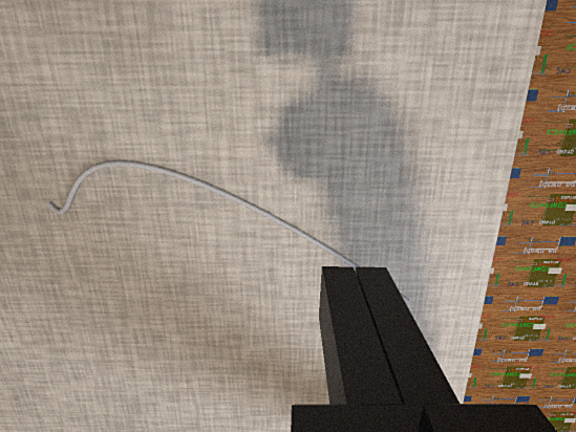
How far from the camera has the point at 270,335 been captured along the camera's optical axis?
1.101ft

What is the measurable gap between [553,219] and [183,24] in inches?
43.80

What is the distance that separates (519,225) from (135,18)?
1078 mm

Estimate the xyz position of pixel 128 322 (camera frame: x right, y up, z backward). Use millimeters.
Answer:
(-162, -108, -337)

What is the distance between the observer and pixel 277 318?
0.328m

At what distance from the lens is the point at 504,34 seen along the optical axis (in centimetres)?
23.1

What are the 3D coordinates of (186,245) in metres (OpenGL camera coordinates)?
(-0.095, -0.028, -0.304)

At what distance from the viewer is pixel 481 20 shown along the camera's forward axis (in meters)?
0.228

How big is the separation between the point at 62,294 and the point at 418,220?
1.151 feet

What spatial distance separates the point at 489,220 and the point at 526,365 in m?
1.171

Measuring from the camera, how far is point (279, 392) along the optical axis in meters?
0.362

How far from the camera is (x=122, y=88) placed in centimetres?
25.8

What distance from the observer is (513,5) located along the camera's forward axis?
8.82 inches

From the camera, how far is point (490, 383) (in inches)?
44.98

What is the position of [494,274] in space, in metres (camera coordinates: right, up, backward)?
(0.649, -0.183, -0.993)

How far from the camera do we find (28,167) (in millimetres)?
284

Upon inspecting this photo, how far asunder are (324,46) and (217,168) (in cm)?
13.1

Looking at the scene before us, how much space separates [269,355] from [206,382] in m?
0.079
